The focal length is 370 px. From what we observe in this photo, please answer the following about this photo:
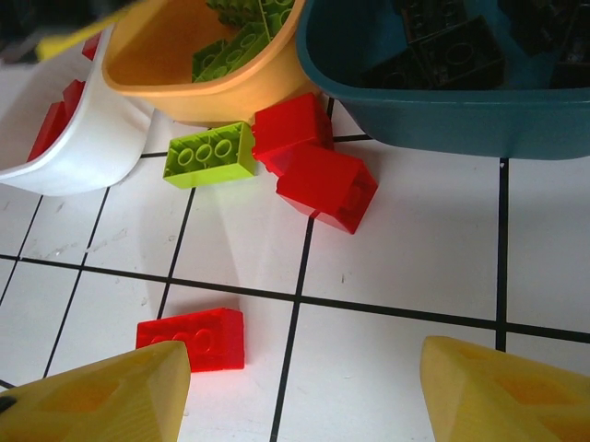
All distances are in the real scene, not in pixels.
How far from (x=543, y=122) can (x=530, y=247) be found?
0.193ft

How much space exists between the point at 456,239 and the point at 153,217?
0.212m

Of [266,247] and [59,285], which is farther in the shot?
[59,285]

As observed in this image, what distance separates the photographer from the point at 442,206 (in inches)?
7.28

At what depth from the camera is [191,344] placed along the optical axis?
197mm

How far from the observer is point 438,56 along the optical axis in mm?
188

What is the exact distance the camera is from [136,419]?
6.6 cm

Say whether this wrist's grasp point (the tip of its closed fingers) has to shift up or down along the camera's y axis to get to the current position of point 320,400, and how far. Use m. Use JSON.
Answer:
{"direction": "down", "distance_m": 0.053}

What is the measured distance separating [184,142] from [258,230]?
0.296ft

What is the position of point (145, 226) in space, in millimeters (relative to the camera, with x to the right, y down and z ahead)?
(-115, 1, 278)

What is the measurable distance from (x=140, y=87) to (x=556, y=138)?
0.220 meters

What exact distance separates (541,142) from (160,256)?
0.234 meters

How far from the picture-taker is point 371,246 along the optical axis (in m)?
0.194

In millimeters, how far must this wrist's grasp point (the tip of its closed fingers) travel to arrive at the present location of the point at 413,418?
99

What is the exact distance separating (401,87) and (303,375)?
158mm

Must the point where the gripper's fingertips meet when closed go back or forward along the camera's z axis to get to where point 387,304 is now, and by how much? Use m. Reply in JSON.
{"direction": "forward", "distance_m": 0.088}

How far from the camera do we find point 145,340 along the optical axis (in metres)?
0.212

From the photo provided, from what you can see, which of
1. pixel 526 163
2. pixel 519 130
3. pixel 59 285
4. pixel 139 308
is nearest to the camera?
pixel 519 130

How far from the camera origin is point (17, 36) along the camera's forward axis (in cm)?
12.0

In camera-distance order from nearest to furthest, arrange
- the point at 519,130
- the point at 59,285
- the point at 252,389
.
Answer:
the point at 519,130
the point at 252,389
the point at 59,285

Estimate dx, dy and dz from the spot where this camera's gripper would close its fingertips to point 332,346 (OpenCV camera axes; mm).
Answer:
(17, 28, 93)

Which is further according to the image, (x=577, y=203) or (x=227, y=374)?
(x=227, y=374)

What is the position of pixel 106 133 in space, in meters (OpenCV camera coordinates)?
(-0.137, -0.067, 0.263)

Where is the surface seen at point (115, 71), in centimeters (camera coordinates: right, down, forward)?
(-12.7, -10.9, 25.6)

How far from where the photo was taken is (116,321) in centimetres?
25.9

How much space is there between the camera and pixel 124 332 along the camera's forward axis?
0.252 metres
